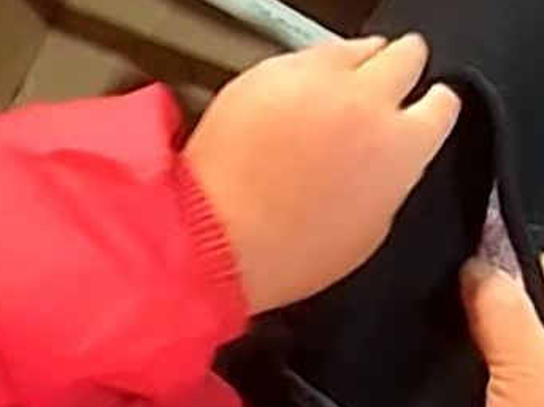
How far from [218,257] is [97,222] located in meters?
0.042

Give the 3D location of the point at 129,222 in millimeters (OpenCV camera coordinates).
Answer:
(-47, 6, 366)

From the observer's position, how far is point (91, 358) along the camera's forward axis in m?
0.368

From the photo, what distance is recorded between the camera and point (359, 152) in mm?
389

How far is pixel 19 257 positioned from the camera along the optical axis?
0.376 metres

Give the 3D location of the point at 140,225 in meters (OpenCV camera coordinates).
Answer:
(-0.043, 0.007, 0.365)

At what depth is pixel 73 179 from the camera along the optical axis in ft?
1.224

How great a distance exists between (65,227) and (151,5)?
0.600 m

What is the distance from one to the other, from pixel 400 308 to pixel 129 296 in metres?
0.118

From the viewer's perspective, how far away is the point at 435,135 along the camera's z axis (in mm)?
415

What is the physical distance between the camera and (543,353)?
397mm

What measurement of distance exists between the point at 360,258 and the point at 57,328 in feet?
0.382

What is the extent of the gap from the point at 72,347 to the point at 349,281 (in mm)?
117

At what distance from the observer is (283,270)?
39.9 centimetres

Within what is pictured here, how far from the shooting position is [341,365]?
0.414 meters

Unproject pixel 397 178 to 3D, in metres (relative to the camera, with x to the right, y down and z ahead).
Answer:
(0.047, -0.009, 0.400)

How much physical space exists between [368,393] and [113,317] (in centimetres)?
10.4

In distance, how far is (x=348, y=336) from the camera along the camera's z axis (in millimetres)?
421
